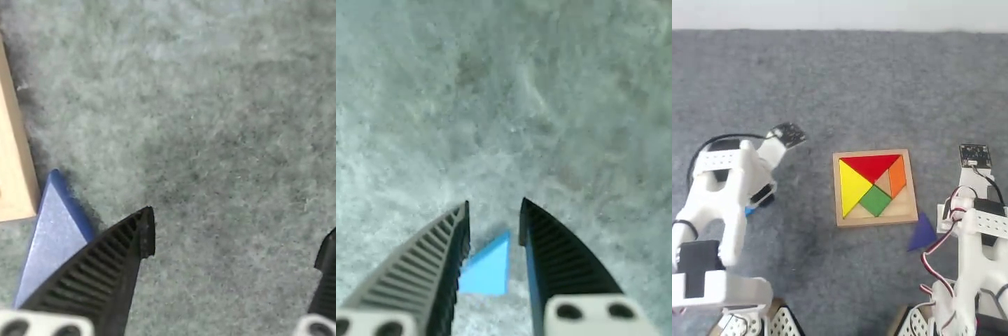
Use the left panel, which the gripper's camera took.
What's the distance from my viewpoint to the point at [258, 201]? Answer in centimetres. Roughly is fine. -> 13cm.
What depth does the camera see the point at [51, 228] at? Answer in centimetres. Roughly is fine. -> 13cm.
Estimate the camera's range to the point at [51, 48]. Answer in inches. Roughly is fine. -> 5in.
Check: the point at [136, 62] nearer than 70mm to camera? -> No.
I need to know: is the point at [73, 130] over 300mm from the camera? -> No.
